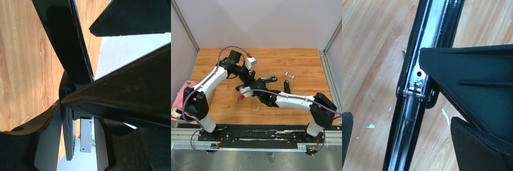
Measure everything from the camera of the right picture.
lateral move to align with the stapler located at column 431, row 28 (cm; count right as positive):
2
